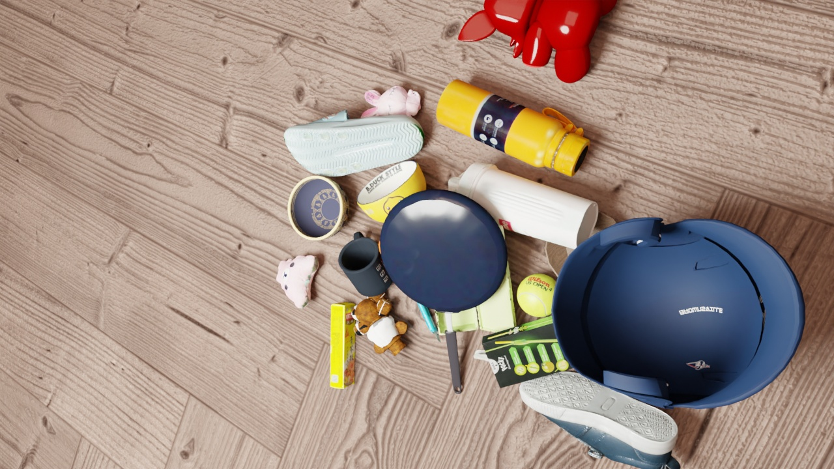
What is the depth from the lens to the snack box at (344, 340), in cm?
106.3
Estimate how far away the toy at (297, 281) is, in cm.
109.9
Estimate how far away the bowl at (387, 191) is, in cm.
98.7
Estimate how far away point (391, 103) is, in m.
0.99
